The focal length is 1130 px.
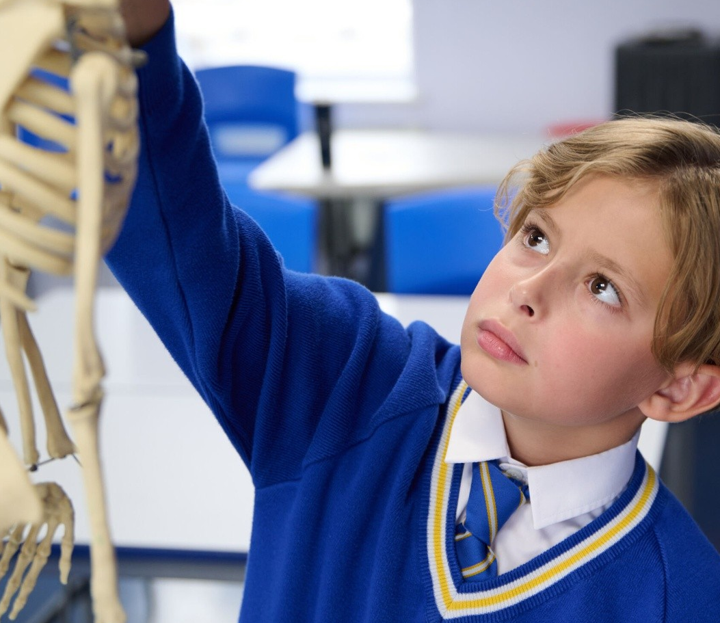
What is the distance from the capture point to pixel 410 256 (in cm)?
261

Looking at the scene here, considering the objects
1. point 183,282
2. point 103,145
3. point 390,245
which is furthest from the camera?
point 390,245

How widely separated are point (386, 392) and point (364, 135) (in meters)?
3.46

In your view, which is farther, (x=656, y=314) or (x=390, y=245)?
(x=390, y=245)

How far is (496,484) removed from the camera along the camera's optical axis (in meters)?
1.07

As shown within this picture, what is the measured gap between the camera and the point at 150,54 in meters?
0.84

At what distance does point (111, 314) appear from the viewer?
2473 millimetres

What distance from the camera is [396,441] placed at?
109 centimetres

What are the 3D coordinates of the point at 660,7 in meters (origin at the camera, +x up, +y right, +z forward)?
(1.19, 1.18, 4.47)

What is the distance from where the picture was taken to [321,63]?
5005 millimetres

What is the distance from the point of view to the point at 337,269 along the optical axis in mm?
3987

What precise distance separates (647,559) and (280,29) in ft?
14.0

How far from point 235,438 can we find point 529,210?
1.18 ft

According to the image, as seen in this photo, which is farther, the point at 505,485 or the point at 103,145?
the point at 505,485

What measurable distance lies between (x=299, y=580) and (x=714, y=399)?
0.42 m

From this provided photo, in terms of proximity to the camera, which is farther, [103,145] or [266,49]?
[266,49]

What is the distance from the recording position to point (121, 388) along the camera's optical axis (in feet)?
6.88

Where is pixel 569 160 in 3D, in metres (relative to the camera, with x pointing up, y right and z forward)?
(0.14, 0.19, 1.06)

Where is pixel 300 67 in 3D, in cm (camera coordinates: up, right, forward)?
(109, -27, 503)

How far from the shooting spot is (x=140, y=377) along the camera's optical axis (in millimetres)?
2143

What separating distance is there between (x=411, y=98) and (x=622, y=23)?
899 millimetres

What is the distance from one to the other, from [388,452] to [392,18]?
159 inches

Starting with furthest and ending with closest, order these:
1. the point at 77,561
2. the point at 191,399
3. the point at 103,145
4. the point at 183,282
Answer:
the point at 191,399, the point at 77,561, the point at 183,282, the point at 103,145
